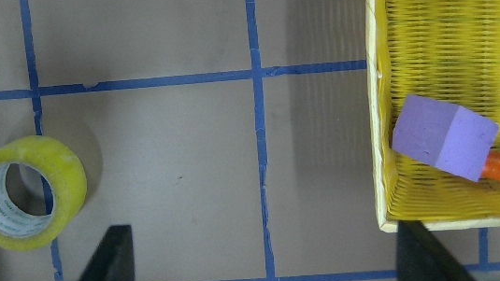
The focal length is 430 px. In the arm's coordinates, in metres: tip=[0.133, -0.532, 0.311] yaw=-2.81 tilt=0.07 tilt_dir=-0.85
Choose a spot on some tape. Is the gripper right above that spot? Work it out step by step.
Tape: at (19, 230)
Spot straight below the gripper: (251, 118)
Gap right in the image: about -0.249 m
Gap up in the image: about -0.110 m
Image right, in the arm's axes = (cos(yaw), sin(yaw)) = (cos(-2.81), sin(-2.81)) = (-0.946, -0.326)
Image up, in the arm's axes = (-sin(yaw), cos(yaw)) = (0.326, -0.946)
Move = gap right * image right + gap up * image up = -0.249 * (-0.946, -0.326) + (-0.110) * (0.326, -0.946) = (0.200, 0.185) m
New position = tip + move = (0.133, -0.532) + (0.200, 0.185) = (0.333, -0.347) m
Distance to move = sqrt(0.200^2 + 0.185^2) = 0.272 m
Lined up (within 0.02 m)? 0.272 >= 0.02, so no
